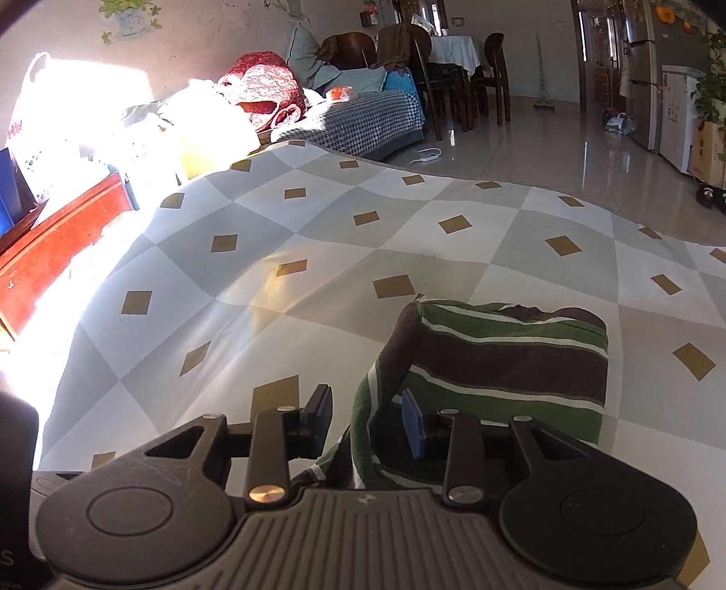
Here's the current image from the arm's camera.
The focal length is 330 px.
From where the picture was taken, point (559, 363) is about 212 millimeters away.
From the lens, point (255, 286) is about 462 millimeters away.
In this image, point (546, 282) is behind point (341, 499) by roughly 306 millimeters.
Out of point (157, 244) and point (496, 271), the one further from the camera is point (157, 244).
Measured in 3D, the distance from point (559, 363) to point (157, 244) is 607 millimeters.
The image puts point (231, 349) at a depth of 351 millimeters.
